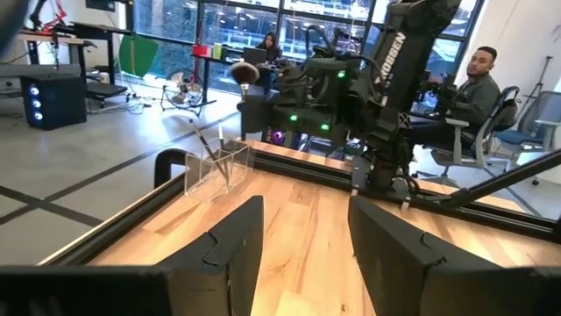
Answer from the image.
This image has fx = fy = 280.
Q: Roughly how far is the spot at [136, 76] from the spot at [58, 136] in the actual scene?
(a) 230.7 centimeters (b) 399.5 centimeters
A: (a) 230.7 centimeters
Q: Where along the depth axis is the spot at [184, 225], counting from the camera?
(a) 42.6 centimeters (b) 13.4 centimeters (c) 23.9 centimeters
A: (a) 42.6 centimeters
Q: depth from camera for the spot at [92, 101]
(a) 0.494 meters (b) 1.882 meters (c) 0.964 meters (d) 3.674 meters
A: (d) 3.674 meters
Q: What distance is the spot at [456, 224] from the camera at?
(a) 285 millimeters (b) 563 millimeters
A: (b) 563 millimeters
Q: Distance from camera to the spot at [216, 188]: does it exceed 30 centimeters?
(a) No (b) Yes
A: (b) Yes
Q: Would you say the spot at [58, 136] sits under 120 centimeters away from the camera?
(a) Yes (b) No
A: (b) No
